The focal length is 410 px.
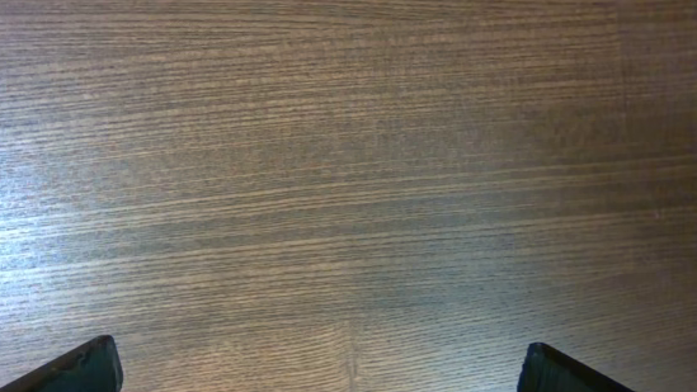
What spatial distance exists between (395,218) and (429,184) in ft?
0.084

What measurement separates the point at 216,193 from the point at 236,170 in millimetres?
15

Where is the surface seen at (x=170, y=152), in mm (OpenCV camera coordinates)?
(-87, -21, 196)

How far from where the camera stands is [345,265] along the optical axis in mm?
211

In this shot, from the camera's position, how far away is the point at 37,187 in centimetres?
18.6

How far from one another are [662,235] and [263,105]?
0.771ft

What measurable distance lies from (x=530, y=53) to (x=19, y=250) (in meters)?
0.277

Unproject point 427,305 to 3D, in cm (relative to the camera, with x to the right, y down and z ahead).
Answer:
(4.1, 5.8, 21.8)

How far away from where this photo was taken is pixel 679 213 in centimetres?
24.5

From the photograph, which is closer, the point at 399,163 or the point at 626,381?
the point at 399,163

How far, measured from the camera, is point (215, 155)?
200mm

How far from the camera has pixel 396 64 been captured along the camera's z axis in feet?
0.708

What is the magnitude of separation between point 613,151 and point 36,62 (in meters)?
0.302

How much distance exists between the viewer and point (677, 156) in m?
0.244

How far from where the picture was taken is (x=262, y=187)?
0.204 meters

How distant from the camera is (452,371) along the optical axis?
22.1 cm

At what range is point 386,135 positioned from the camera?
0.704ft

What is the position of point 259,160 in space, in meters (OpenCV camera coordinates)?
(-0.044, -0.018, 0.204)

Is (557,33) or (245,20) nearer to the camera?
(245,20)

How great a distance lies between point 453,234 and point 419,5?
0.396 feet

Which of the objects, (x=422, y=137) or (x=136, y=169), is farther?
(x=422, y=137)
